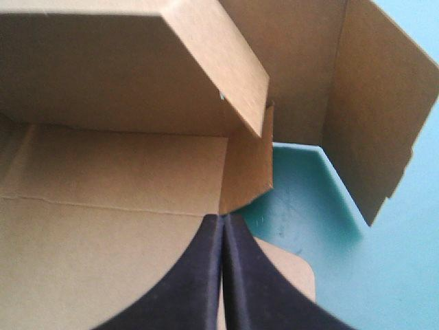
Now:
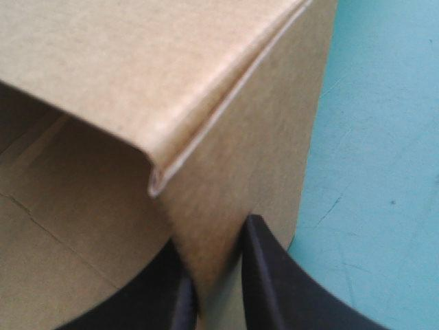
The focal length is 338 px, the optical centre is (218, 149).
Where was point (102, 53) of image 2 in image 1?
[177, 32]
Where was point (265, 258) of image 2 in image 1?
on the gripper
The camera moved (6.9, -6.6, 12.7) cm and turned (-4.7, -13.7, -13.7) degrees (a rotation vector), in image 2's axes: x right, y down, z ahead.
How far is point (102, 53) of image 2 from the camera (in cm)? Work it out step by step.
In image 1: (177, 32)
Lens distortion: small
Without the rotation = (177, 32) rotated by (4.7, 13.7, 13.7) degrees = (291, 2)
Disparity in x = 291 - 102 = 189 px
Pixels from centre = 291 - 218 = 73 px
Depth = (focal length * move right - pixels from centre * move ahead) / disparity = (338 * 6.9 - 73 * 12.7) / 189 = (2332.2 - 927.1) / 189 = 1405.1 / 189 = 7.4 cm
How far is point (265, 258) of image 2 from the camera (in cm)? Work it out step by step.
In image 1: it moves with the camera, so can't triangulate
Estimated depth: about 8.8 cm
